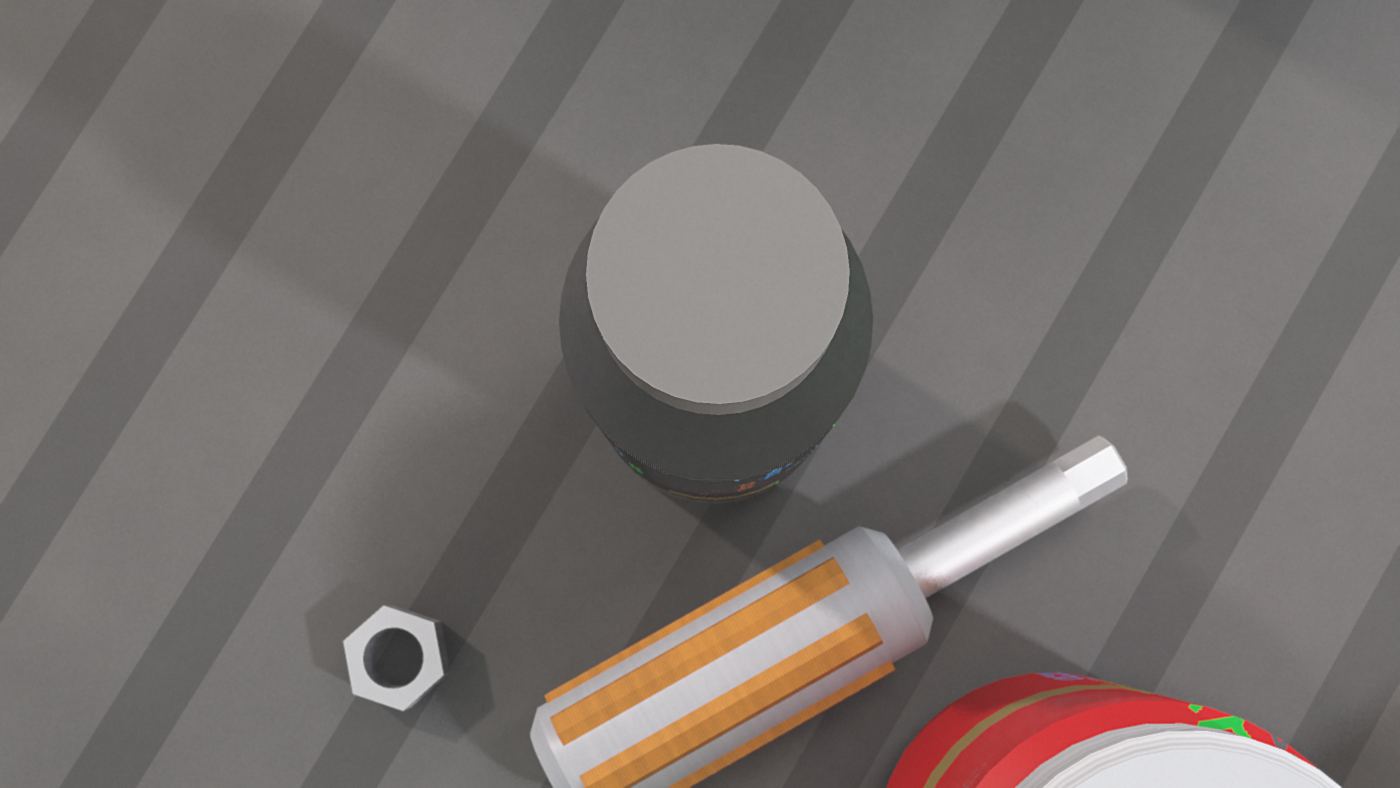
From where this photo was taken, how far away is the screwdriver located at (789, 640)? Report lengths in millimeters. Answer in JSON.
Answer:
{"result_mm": 284}
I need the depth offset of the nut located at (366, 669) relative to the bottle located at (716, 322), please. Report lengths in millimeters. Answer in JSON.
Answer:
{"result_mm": 105}
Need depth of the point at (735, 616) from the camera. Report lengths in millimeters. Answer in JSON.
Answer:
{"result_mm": 286}
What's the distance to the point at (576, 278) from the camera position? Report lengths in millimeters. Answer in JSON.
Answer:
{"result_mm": 226}
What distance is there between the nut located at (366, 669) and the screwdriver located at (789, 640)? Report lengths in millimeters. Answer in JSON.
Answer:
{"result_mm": 75}
